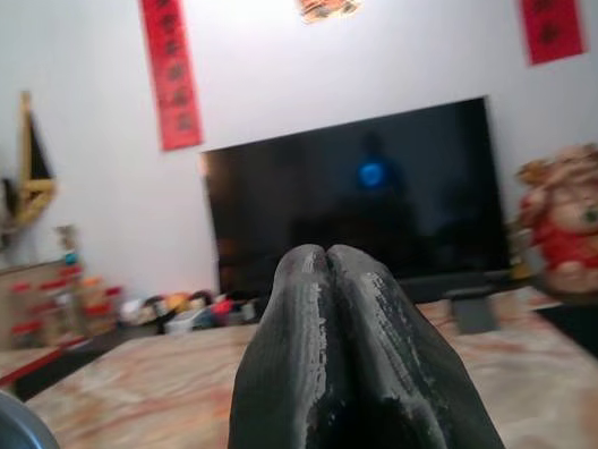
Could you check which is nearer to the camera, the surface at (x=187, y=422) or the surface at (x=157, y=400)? surface at (x=187, y=422)
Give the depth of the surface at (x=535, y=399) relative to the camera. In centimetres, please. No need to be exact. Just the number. 52
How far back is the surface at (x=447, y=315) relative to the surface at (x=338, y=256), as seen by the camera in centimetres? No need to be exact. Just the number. 77
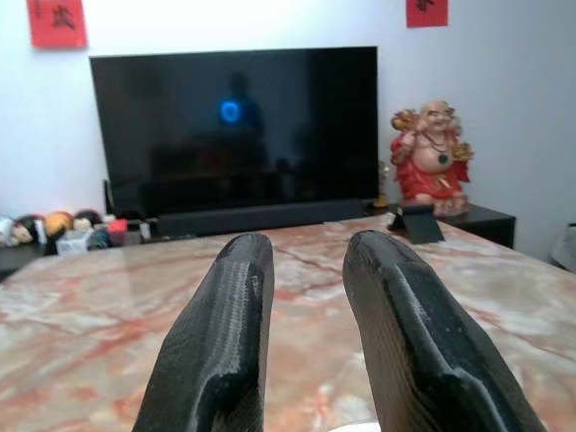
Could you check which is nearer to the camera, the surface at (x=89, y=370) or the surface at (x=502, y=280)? surface at (x=89, y=370)
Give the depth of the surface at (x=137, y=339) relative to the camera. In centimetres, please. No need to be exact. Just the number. 46
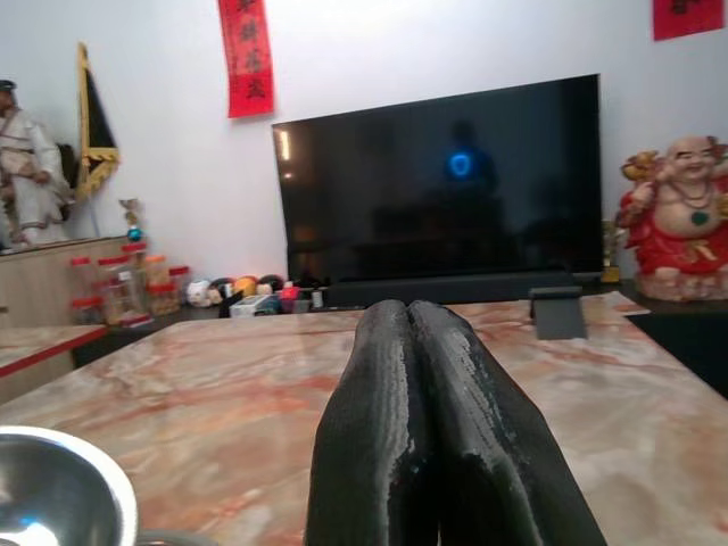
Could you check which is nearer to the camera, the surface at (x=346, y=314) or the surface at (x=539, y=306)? surface at (x=539, y=306)
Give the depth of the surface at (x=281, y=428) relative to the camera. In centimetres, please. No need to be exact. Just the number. 47
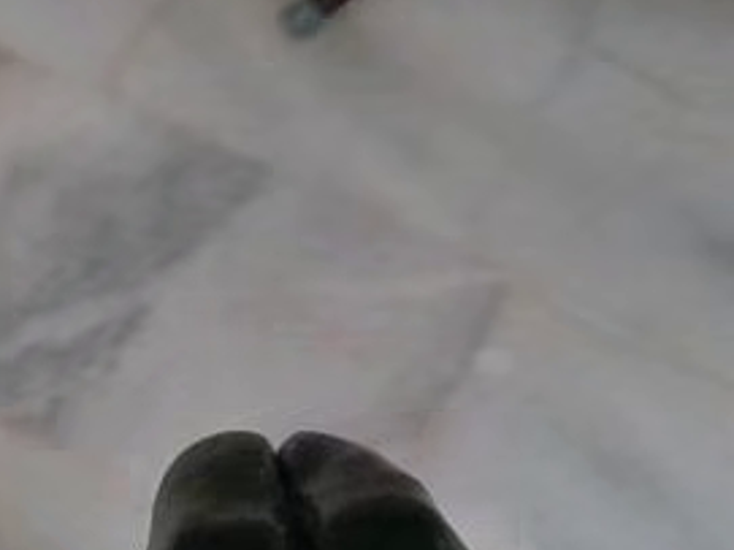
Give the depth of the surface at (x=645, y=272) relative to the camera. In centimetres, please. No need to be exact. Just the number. 82
